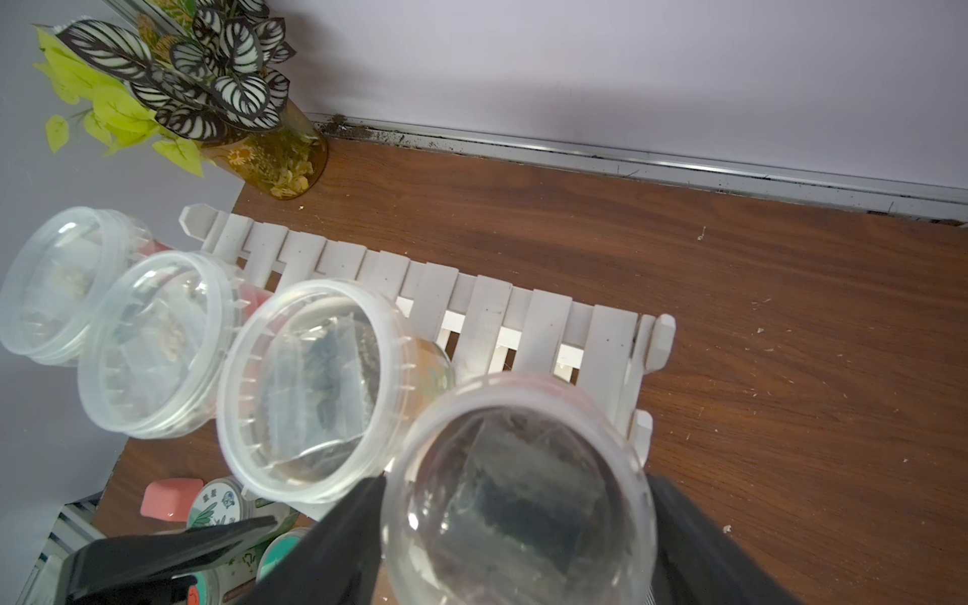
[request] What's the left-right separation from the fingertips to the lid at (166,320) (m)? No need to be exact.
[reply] 0.14 m left
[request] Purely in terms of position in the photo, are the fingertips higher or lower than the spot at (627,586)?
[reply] higher
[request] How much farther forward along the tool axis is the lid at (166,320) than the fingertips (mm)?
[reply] 53 mm
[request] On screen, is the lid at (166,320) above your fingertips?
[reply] yes
